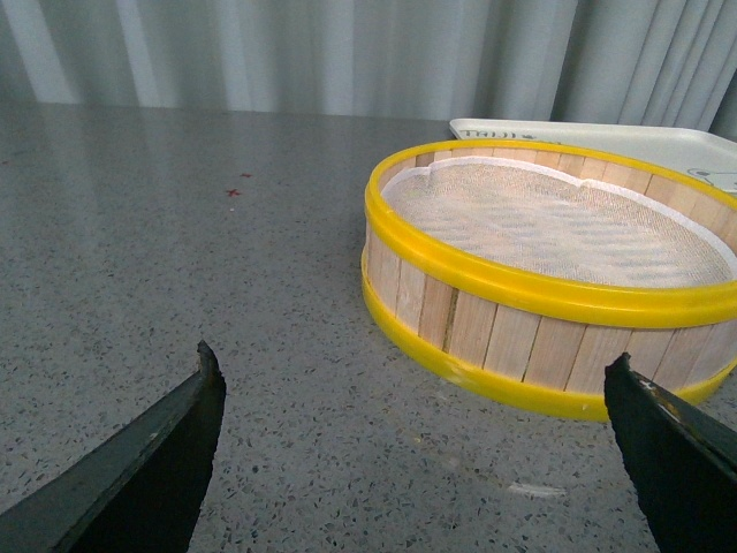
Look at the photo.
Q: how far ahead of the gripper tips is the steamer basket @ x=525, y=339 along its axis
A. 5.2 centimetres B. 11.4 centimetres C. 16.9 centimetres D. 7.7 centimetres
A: D.
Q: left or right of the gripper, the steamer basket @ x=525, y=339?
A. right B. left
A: A.
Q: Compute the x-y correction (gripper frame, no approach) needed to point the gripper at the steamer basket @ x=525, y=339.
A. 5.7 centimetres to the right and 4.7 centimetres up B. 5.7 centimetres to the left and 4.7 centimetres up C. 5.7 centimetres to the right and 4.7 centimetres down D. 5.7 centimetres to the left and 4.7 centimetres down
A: C.
